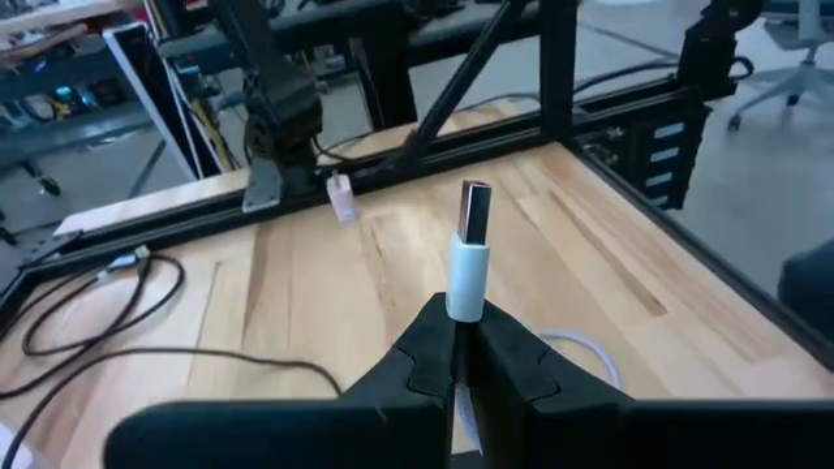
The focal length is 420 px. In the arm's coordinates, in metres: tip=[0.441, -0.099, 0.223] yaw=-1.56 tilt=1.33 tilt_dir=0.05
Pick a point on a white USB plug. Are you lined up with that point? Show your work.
White USB plug: at (468, 265)
Spot straight below the gripper: (459, 312)
Error right in the image ≈ 0.004 m
Error up in the image ≈ -0.009 m, after correcting for the viewing angle (in raw pixels, the point is above the landing spot)
Image right, in the arm's axes = (cos(yaw), sin(yaw)) = (cos(-1.56), sin(-1.56)) = (0.011, -1.000)
Image up, in the arm's axes = (-sin(yaw), cos(yaw)) = (1.000, 0.011)
Move = error right × image right + error up × image up = 0.004 × (0.011, -1.000) + (-0.009) × (1.000, 0.011) = (-0.009, -0.004) m
New position = tip + move = (0.441, -0.099) + (-0.009, -0.004) = (0.432, -0.103) m
Length of the move = √((-0.009)² + (-0.004)²) = 0.010 m
Lined up (within 0.02 m)? 0.010 < 0.02, so yes
